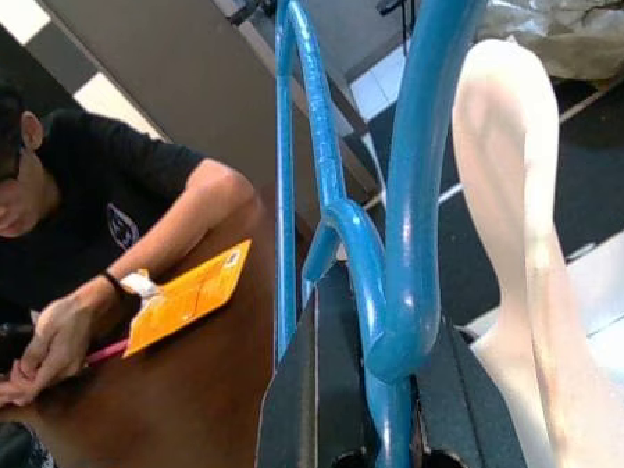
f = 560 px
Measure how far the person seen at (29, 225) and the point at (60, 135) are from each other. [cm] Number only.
14.1
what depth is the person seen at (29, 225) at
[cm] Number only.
83.9
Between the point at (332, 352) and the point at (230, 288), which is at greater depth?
point at (230, 288)
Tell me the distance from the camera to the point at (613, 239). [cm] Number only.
128.4
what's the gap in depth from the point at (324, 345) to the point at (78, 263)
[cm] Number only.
84.2
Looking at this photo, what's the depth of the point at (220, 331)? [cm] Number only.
50.2
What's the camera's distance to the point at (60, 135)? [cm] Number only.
85.4
